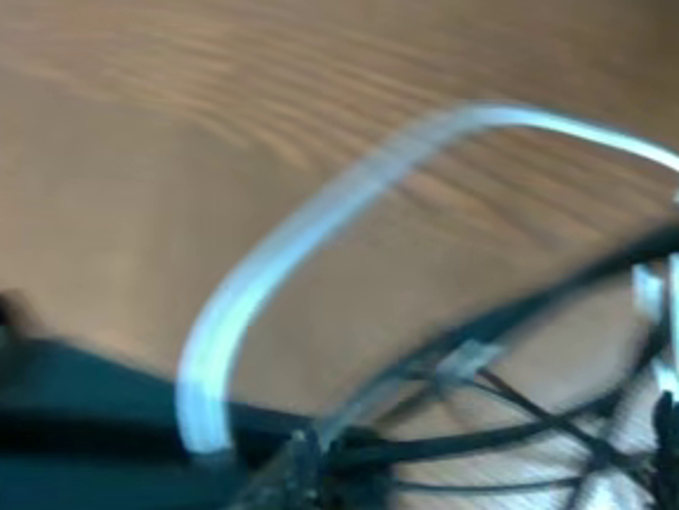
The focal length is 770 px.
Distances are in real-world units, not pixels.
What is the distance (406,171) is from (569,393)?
0.534 ft

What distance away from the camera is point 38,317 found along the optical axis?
0.687 meters

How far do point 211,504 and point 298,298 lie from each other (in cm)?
36.5

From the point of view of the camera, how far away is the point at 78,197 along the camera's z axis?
667mm

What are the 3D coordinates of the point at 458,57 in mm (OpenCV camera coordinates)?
(71, -116, 443)

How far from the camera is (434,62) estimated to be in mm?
453

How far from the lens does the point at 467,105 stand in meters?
0.437

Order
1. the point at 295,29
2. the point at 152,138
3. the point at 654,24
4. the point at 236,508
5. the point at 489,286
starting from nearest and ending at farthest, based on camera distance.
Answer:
the point at 236,508
the point at 654,24
the point at 489,286
the point at 295,29
the point at 152,138

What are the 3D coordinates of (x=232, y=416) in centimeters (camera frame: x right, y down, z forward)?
(-2.0, 3.2, 16.0)

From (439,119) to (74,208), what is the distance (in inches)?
13.96

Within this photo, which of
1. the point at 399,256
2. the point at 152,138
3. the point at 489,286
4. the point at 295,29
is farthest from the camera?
the point at 152,138

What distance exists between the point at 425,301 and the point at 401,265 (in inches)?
1.07

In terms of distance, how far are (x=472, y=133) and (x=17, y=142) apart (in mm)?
469

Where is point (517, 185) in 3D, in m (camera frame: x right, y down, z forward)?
(0.099, -0.038, 0.413)

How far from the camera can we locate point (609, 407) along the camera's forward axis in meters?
0.371

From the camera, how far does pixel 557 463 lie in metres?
0.388

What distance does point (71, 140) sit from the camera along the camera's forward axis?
0.679 metres

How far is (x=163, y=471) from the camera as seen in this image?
5.83 inches

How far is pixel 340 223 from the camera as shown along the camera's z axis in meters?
0.490

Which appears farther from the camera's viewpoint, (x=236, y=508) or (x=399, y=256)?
(x=399, y=256)

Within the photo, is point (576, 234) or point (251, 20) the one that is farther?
point (251, 20)

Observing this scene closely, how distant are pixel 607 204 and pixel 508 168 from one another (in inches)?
2.44

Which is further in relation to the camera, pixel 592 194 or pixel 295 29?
pixel 295 29
